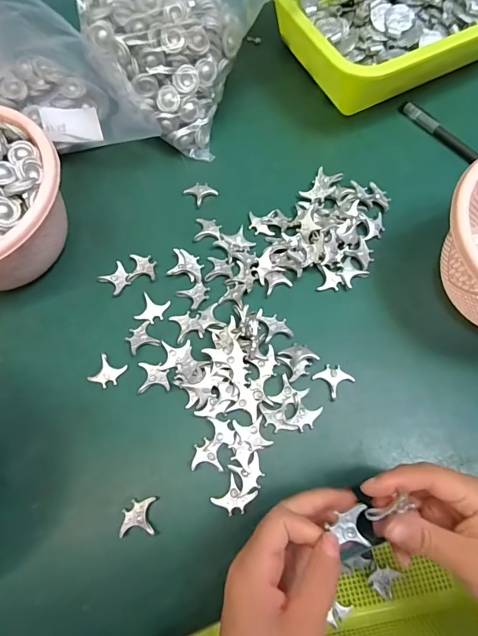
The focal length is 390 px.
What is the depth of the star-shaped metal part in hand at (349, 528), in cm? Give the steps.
Endpoints: (325, 526), (371, 545)
Physical size ≈ 2.8 cm
Apparent size = √((371 − 325)² + (545 − 526)²) = 50 px
Distance from the camera = focal length × physical size / apparent size = 390 × 2.8 / 50 = 21.8 cm
